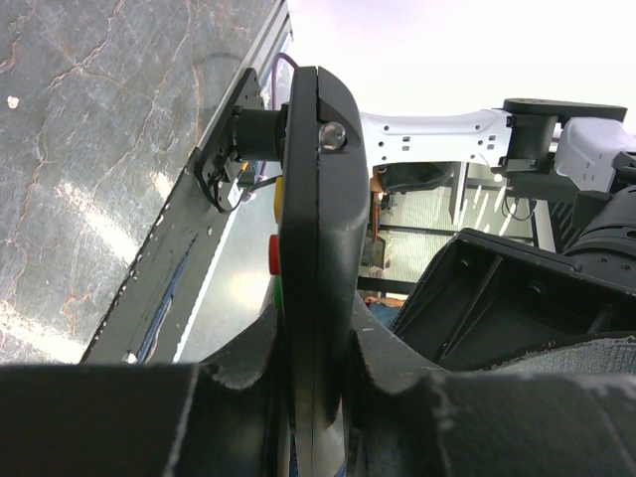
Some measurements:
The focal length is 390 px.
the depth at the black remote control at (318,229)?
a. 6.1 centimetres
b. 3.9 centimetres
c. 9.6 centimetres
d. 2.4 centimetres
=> a
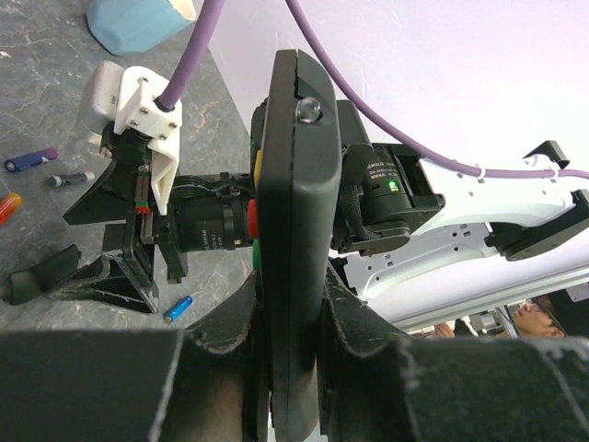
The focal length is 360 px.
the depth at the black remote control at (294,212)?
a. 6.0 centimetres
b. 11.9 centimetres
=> a
